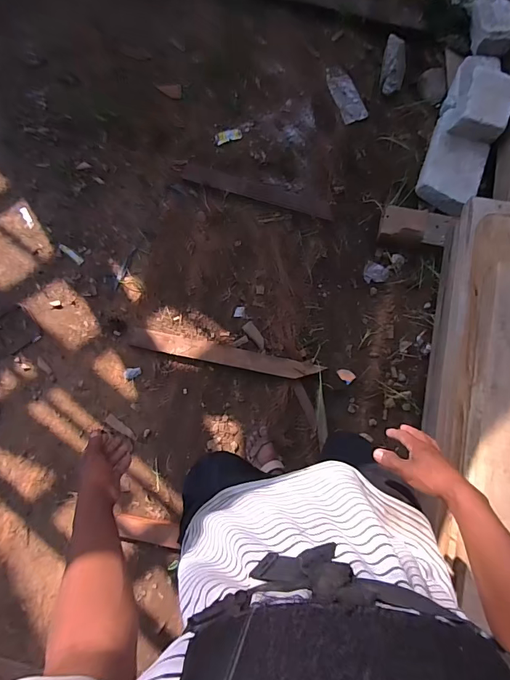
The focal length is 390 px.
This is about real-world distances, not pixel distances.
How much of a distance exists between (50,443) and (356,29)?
1926 mm

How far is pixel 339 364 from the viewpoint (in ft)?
4.586

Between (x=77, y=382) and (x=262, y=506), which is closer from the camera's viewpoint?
(x=262, y=506)

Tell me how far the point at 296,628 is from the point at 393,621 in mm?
47

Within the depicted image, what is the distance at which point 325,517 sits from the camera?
0.458 metres

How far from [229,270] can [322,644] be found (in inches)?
52.74

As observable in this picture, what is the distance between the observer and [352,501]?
48.3cm

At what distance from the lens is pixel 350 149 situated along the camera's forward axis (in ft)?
4.865

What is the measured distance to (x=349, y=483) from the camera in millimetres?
539

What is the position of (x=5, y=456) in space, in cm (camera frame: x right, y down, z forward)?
(-85.4, 39.9, 134.9)

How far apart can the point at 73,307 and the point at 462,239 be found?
1.357 m

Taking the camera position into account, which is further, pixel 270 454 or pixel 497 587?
pixel 270 454

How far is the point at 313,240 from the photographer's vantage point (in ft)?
4.781

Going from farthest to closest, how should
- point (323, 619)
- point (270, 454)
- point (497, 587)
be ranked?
point (270, 454)
point (497, 587)
point (323, 619)

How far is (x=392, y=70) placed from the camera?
1.475 meters

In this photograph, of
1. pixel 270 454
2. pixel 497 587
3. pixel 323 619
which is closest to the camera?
pixel 323 619

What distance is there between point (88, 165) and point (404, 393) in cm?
142.6

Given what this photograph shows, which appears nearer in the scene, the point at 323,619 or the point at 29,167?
the point at 323,619

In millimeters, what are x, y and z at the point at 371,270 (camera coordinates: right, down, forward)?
(429, -255, 1451)

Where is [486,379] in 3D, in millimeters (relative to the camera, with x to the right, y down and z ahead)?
(611, 103, 1043)

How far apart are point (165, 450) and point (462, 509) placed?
104.0 centimetres

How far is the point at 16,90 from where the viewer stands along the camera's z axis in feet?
4.982

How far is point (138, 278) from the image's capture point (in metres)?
1.449
